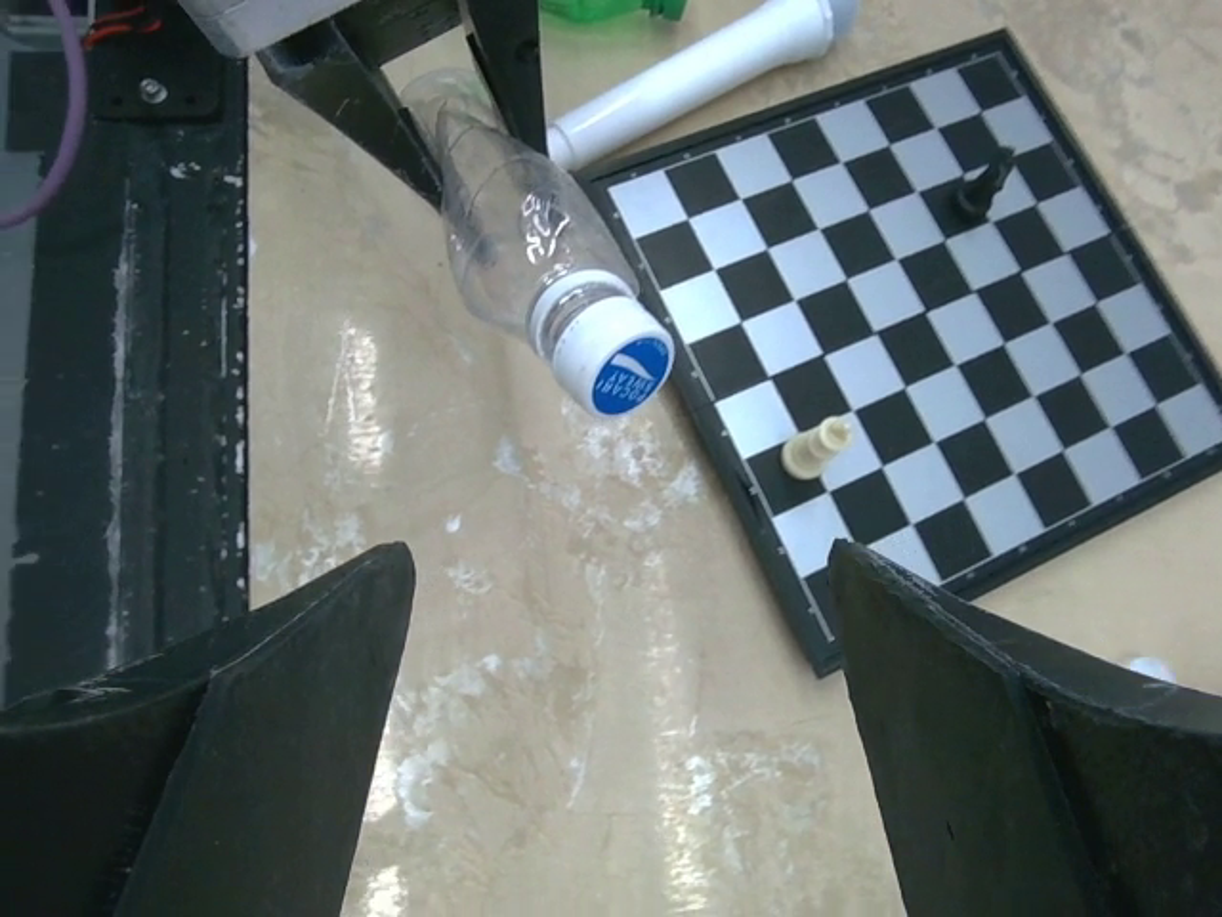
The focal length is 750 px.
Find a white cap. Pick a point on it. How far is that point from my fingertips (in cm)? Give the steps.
Where the fingertips would meet: pixel (619, 560), depth ≈ 14.9 cm
White cap: pixel (613, 358), depth ≈ 18.6 cm
Ahead = object depth - fingertip depth = 18.6 - 14.9 = 3.7 cm
Right of the fingertips ≈ -0.2 cm
Down from the fingertips ≈ -4.5 cm
Total distance = sqrt(ahead^2 + right^2 + down^2) = sqrt(3.7^2 + (-0.2)^2 + (-4.5)^2) = 5.8 cm
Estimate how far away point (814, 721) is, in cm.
40.5
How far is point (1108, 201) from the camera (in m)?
0.47
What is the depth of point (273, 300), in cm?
42.5
